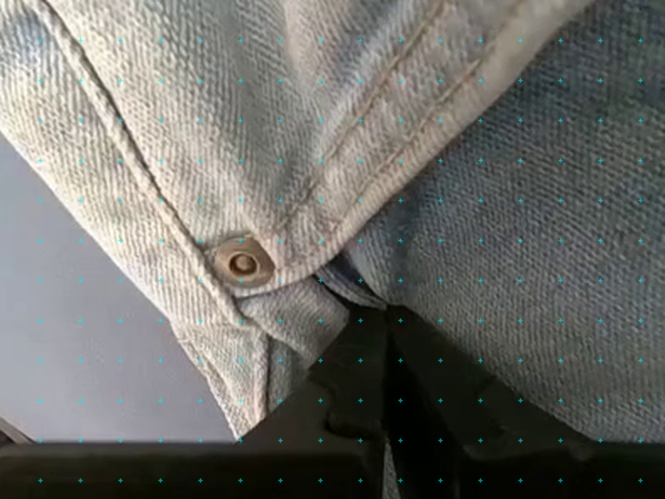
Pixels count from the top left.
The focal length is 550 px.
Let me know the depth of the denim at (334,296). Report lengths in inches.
4.0 inches
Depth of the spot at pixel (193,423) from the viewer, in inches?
5.3 inches
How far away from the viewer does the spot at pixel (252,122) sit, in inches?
3.5 inches
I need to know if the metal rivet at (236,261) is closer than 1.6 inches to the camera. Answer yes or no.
no
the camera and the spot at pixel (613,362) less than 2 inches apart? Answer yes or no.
no
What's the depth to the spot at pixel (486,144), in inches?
3.3 inches
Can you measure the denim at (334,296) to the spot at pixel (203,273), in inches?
1.0 inches
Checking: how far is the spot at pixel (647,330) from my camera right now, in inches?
3.4 inches
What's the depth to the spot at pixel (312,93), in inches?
3.4 inches
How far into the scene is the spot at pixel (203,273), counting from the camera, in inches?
4.0 inches
